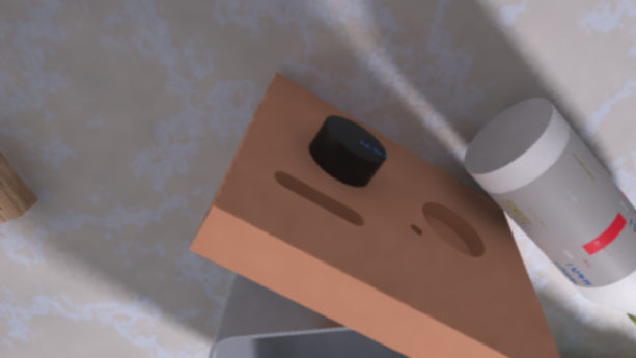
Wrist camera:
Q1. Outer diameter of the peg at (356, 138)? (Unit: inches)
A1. ~1.3 inches

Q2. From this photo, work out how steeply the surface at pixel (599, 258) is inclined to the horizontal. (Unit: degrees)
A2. ~5°

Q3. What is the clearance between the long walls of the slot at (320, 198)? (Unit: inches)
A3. ~0.4 inches

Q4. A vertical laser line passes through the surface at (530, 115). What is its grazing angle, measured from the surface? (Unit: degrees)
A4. ~0°

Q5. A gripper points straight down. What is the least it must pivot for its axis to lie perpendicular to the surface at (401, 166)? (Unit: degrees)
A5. ~90°

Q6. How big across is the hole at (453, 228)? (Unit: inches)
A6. ~1.5 inches

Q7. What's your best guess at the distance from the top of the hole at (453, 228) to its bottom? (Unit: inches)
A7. ~0.3 inches

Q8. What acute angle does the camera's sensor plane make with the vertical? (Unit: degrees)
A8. ~61°

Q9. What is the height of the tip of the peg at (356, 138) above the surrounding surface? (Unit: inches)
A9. ~0.6 inches

